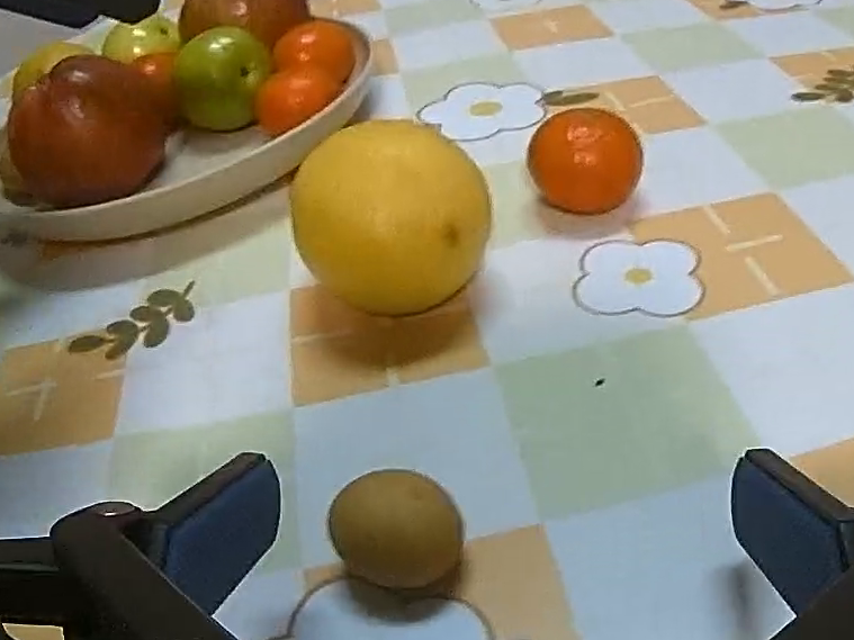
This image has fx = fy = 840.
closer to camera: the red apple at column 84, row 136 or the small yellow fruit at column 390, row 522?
The small yellow fruit.
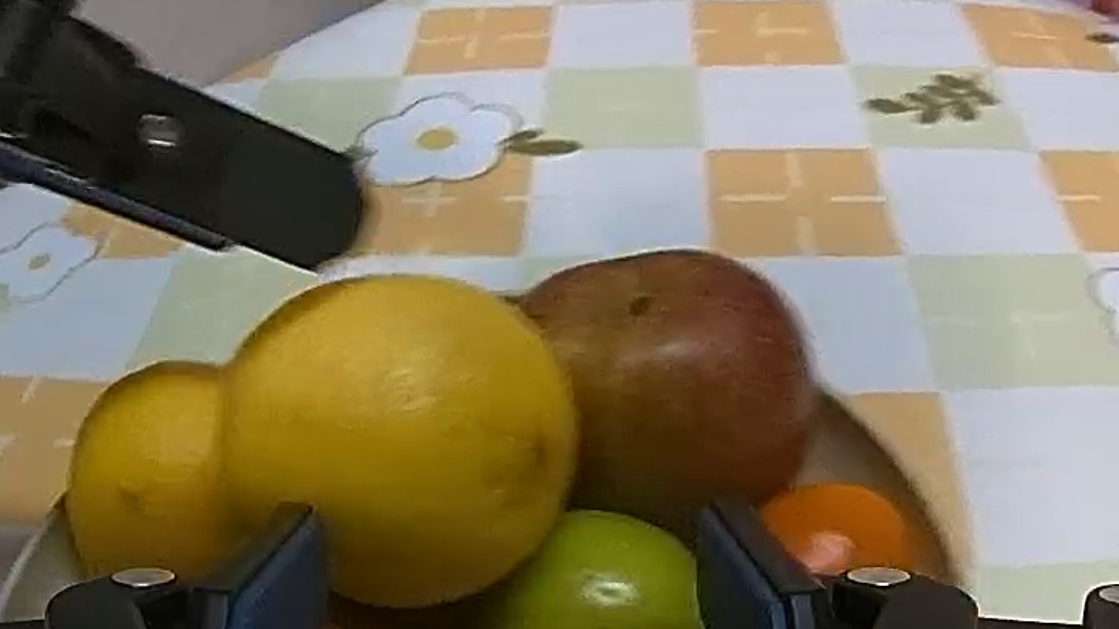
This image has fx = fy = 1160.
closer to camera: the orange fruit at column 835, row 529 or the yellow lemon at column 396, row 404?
The yellow lemon.
